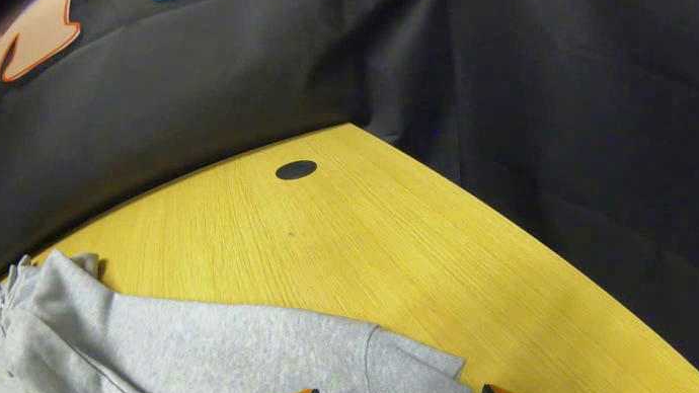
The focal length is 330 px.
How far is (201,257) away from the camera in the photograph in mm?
276

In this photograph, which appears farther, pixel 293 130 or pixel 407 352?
pixel 293 130

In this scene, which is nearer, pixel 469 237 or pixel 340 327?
pixel 340 327

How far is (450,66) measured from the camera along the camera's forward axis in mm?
671

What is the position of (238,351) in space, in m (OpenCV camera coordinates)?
(-0.078, 0.111, 0.183)

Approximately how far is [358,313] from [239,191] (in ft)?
0.803

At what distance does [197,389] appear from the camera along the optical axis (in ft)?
0.514

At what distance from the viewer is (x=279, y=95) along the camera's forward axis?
0.517 metres

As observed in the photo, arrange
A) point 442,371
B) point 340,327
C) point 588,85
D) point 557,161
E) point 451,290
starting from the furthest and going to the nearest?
1. point 557,161
2. point 588,85
3. point 451,290
4. point 340,327
5. point 442,371

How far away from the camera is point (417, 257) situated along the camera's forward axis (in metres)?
0.241

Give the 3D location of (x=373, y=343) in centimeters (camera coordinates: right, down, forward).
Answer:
(1.2, 9.7, 17.1)

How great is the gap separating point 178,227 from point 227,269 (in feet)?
0.388

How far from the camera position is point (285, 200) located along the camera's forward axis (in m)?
0.347

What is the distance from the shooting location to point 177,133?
451 mm

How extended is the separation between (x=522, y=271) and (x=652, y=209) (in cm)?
42.7

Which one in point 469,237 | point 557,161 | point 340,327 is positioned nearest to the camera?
point 340,327

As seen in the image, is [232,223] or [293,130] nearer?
[232,223]

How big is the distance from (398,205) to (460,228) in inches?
2.70

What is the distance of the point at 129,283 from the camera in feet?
0.839

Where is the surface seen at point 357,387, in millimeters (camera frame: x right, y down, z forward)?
(1, 117, 149)

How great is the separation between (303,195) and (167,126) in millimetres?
283

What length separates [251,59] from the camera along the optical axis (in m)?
0.469

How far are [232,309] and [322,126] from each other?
43.4 centimetres
